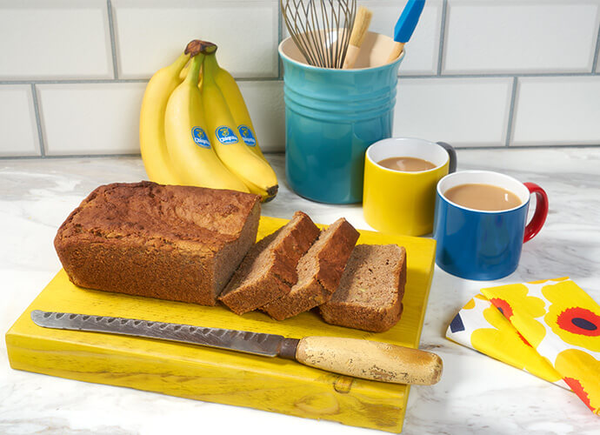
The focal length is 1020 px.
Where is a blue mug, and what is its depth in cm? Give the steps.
Location: (484, 228)
Edge pixels: (436, 262), (541, 188)
Apparent size = √((541 − 436)² + (262 − 188)²) = 128 px
True size ≈ 11.9 cm
Depth = focal length × true size ÷ apparent size = 1020 × 11.9 ÷ 128 = 94.8 cm
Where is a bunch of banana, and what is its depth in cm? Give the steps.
Location: (201, 129)
Edge pixels: (164, 68), (263, 200)
Apparent size = √((263 − 164)² + (200 − 68)²) = 165 px
True size ≈ 17.2 cm
Depth = focal length × true size ÷ apparent size = 1020 × 17.2 ÷ 165 = 106.3 cm
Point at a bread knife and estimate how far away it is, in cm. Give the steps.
Location: (271, 344)
Edge pixels: (31, 313), (438, 369)
Apparent size = √((438 − 31)² + (369 − 313)²) = 411 px
True size ≈ 32.7 cm
Depth = focal length × true size ÷ apparent size = 1020 × 32.7 ÷ 411 = 81.2 cm
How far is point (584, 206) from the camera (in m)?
1.071
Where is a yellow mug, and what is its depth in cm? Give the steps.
Location: (403, 187)
Edge pixels: (383, 231), (424, 140)
Apparent size = √((424 − 383)² + (231 − 140)²) = 100 px
True size ≈ 9.9 cm
Depth = focal length × true size ÷ apparent size = 1020 × 9.9 ÷ 100 = 101.0 cm
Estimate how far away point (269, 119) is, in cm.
115.5
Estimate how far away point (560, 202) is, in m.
1.081
